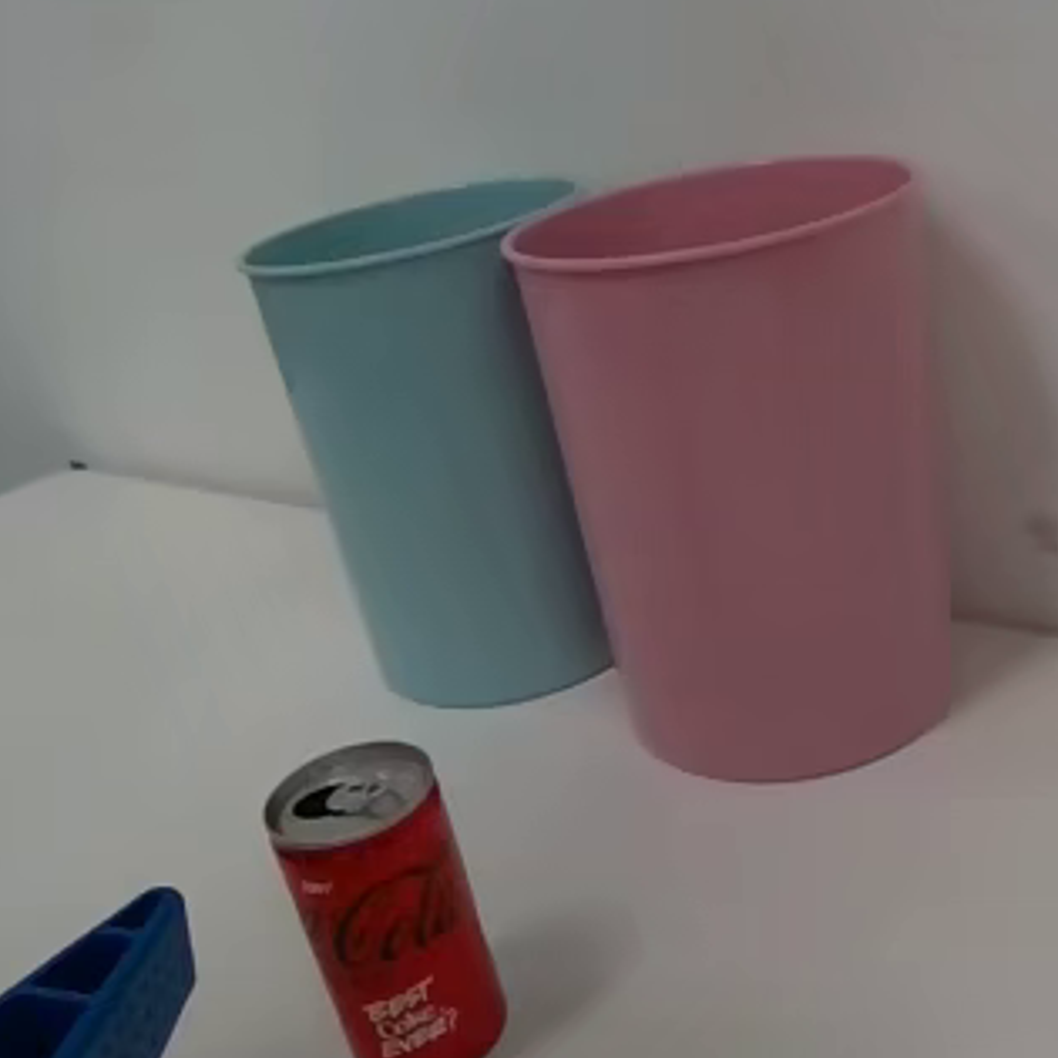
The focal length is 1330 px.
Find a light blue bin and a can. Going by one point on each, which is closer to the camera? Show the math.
Light blue bin: at (438, 441), depth: about 58.5 cm
Can: at (391, 915), depth: about 39.2 cm
Depths: 39.2 < 58.5
Closer to the camera: can
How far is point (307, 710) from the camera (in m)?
0.669
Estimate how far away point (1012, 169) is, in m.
0.529
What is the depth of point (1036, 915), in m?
0.448
